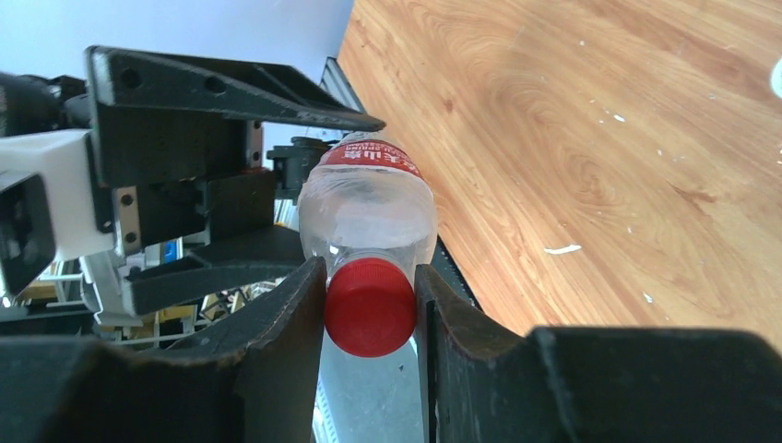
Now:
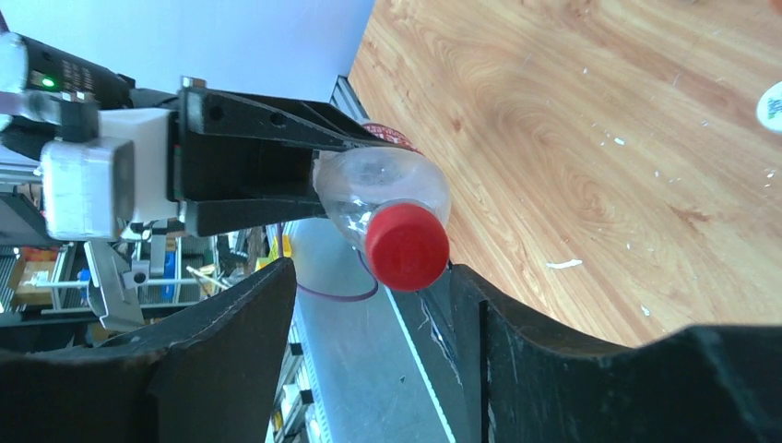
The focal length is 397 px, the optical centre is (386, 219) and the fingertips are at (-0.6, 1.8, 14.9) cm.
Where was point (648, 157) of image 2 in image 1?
[650, 134]
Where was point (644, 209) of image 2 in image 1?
[646, 191]
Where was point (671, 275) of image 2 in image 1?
[675, 260]
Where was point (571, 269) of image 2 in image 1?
[569, 254]
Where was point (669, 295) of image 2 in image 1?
[673, 281]
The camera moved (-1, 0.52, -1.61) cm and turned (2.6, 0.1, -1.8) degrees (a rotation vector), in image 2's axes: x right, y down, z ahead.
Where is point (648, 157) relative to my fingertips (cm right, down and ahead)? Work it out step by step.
Same point in image 1: (650, 134)
Lens distortion: small
Corrected for the turn = (650, 134) rotated by (-2.6, -0.1, 1.8) degrees = (649, 161)
Shift in y = 161 - 157 = 4 px, too small to triangulate
Depth ≈ 27.8 cm
Right of the camera ≈ 18.5 cm
Down from the camera ≈ -4.4 cm
From the fingertips = (right, down, depth) - fingertips = (18.5, -4.4, 27.8) - (-0.6, 1.8, 14.9) = (19.1, -6.2, 12.9) cm
If I closed now, would that point be between the fingertips? no
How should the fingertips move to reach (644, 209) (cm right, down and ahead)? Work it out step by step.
Same point in image 1: (646, 191)
Lens distortion: small
Corrected for the turn = (646, 191) rotated by (-2.6, -0.1, 1.8) degrees = (645, 217)
Shift in y = 217 - 209 = 8 px, too small to triangulate
Depth ≈ 27.9 cm
Right of the camera ≈ 18.3 cm
Down from the camera ≈ -0.7 cm
From the fingertips = (right, down, depth) - fingertips = (18.3, -0.7, 27.9) - (-0.6, 1.8, 14.9) = (18.9, -2.5, 13.0) cm
If I closed now, would that point be between the fingertips? no
